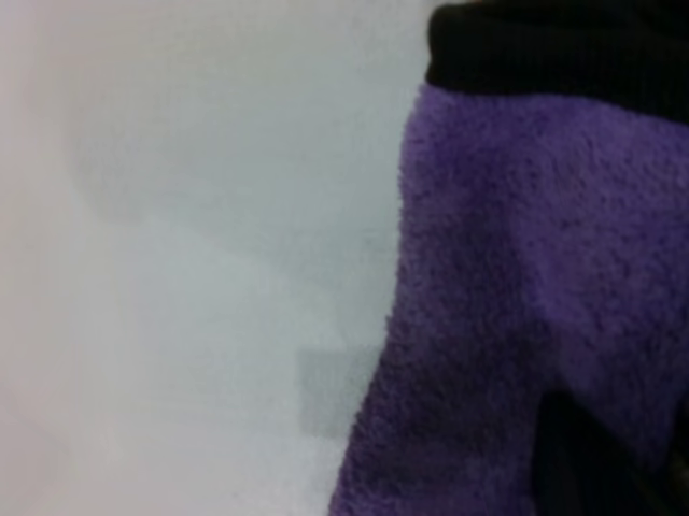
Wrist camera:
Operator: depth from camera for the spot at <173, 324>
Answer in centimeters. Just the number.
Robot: 15.2
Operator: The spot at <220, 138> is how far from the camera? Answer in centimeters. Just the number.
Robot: 13.6
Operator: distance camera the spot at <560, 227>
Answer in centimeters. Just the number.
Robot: 12.4
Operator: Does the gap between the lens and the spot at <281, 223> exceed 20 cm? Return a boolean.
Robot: False
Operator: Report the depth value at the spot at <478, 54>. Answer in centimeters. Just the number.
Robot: 12.3
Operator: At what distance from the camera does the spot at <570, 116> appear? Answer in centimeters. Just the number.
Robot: 12.3
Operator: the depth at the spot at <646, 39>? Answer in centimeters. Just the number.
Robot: 11.6
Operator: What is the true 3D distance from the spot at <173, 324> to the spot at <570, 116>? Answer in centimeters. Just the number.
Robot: 9.6
